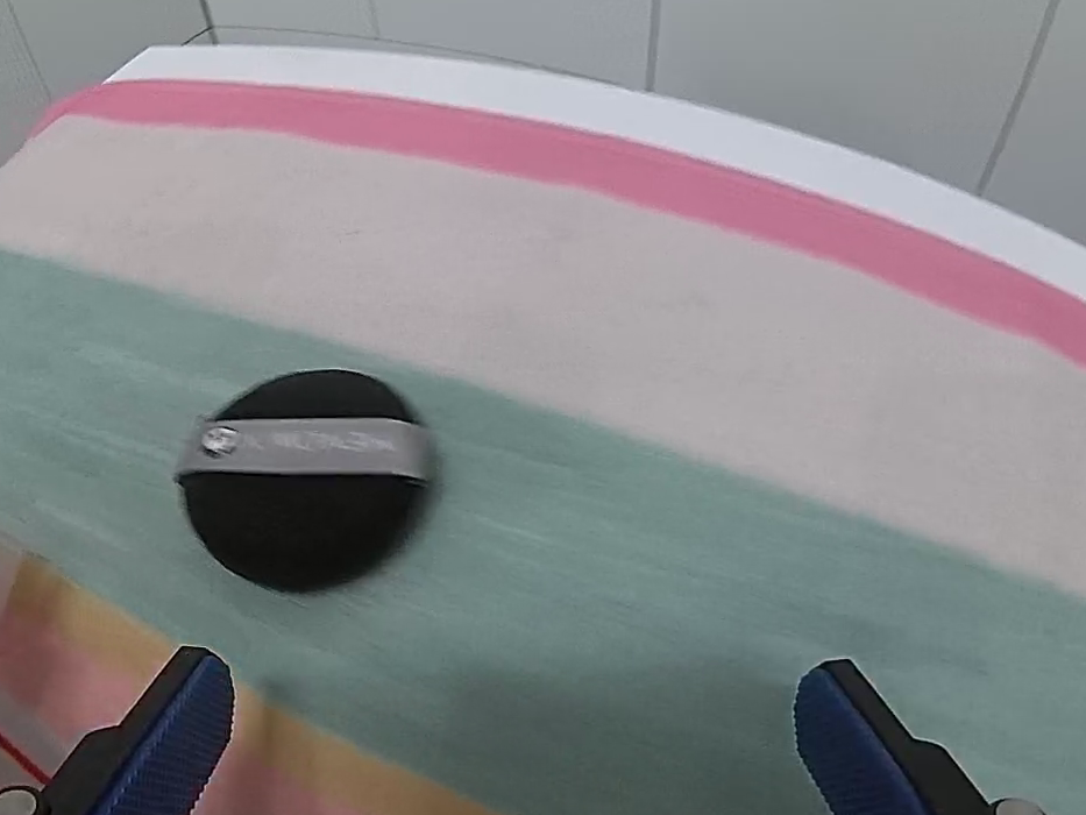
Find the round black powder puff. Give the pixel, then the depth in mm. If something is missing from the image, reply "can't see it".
(310, 482), 142 millimeters
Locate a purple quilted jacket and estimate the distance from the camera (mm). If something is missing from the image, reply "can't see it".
can't see it
